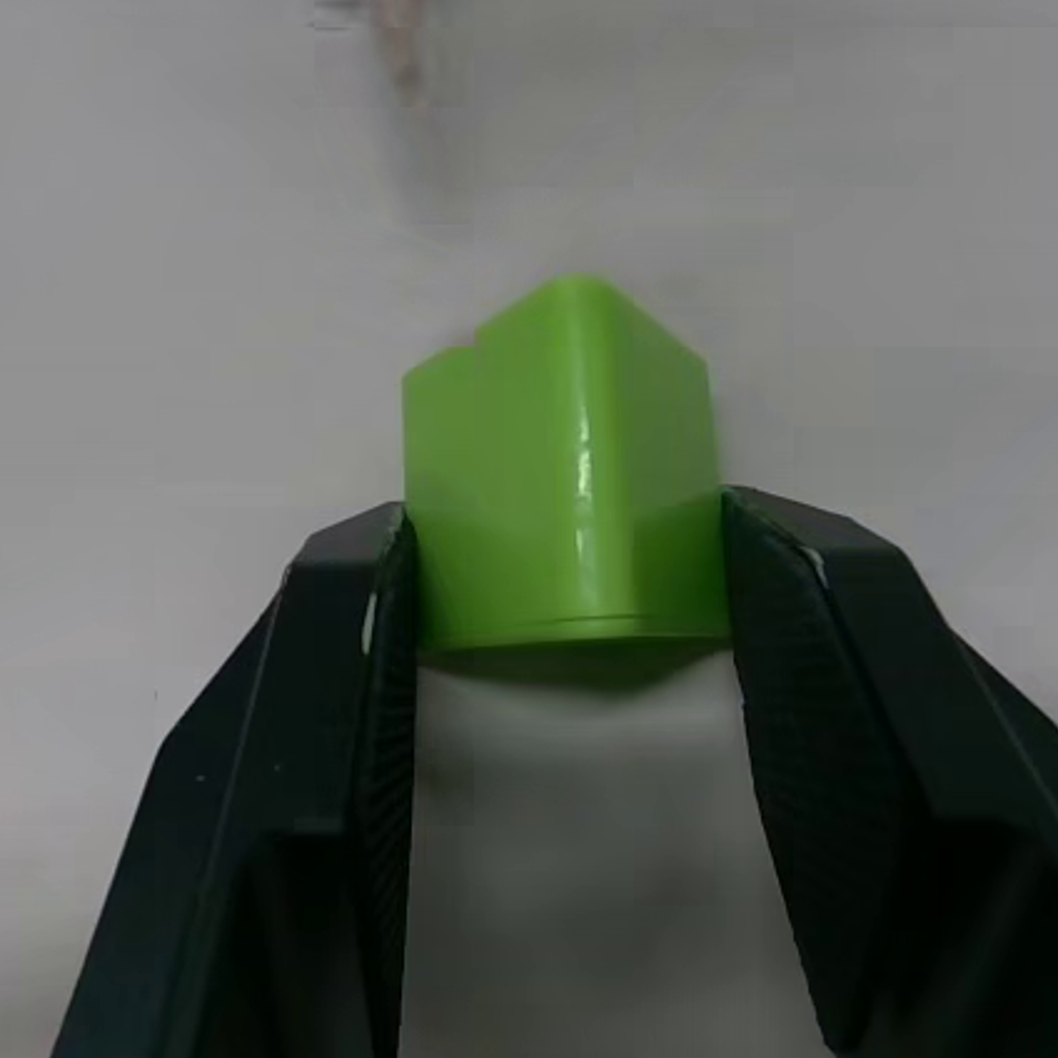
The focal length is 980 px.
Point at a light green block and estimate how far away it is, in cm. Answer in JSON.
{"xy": [562, 470], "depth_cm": 8.2}
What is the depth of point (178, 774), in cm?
6.3
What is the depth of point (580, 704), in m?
0.094
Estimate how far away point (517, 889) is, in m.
0.087
